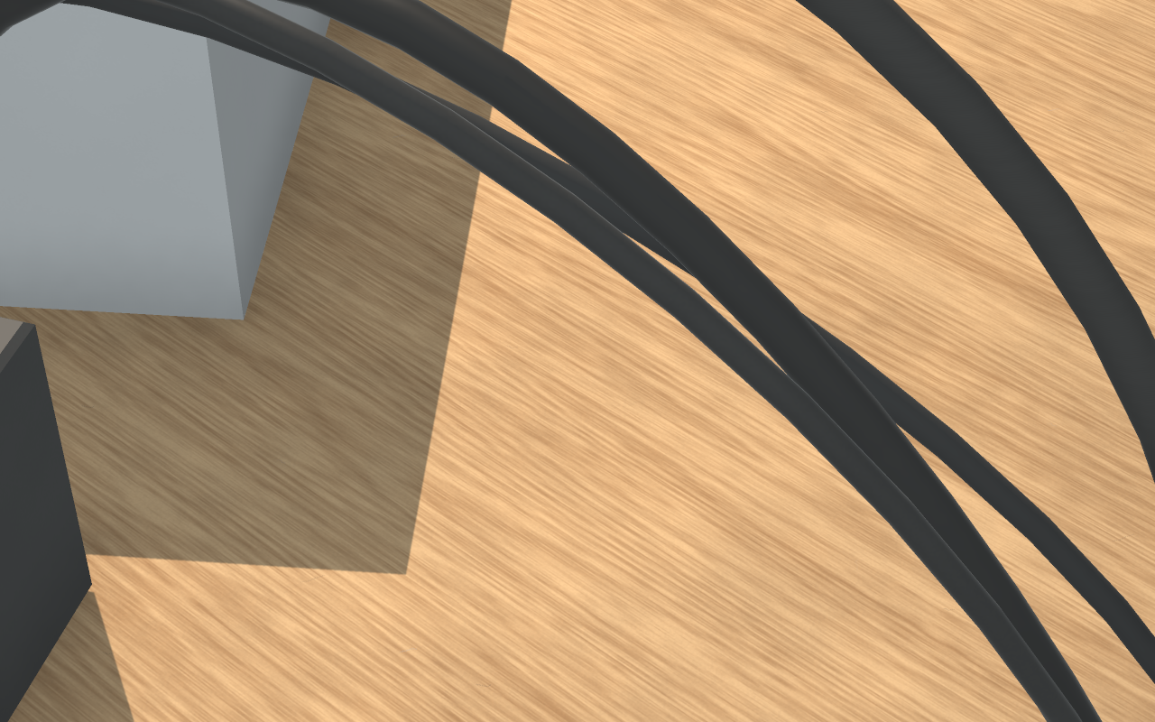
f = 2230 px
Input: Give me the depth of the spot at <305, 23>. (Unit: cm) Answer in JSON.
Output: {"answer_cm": 80.1}
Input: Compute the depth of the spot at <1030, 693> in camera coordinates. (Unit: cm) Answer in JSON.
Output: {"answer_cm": 41.3}
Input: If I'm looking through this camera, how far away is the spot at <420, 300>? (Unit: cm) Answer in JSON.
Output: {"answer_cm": 73.1}
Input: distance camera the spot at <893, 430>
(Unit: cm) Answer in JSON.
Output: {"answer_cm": 40.2}
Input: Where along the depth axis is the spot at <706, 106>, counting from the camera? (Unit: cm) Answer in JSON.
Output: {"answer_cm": 81.0}
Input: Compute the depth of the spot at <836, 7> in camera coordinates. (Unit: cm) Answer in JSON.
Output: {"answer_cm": 38.5}
